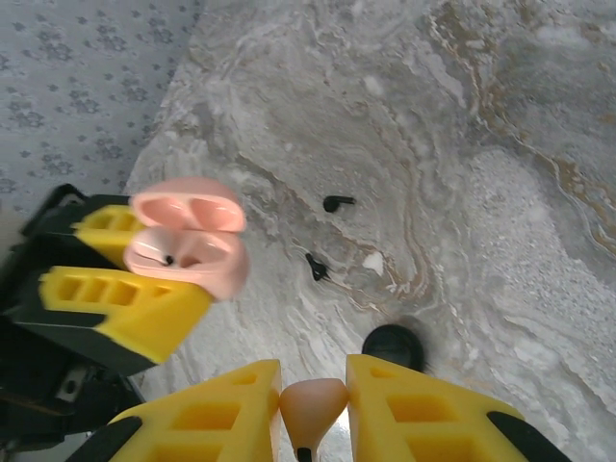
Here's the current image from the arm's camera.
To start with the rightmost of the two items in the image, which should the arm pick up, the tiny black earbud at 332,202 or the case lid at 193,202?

the tiny black earbud

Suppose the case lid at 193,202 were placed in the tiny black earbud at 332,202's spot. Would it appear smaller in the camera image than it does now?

yes

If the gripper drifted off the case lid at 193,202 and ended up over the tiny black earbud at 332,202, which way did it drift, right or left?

right

